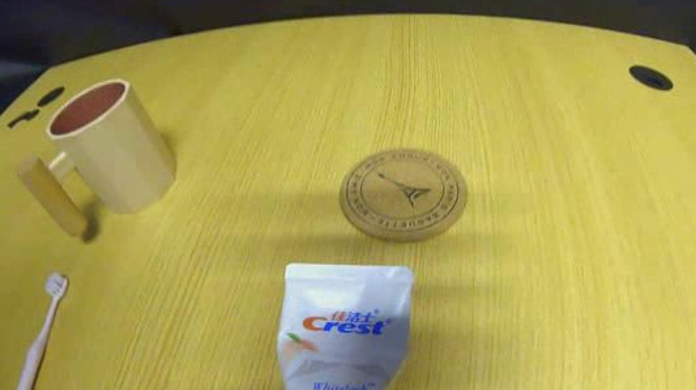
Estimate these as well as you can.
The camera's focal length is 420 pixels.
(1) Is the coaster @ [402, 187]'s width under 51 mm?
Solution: No
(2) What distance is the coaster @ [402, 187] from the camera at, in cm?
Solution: 30.2 cm
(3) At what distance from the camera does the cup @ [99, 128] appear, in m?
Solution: 0.264 m
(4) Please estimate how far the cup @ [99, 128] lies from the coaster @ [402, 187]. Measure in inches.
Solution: 9.0 in
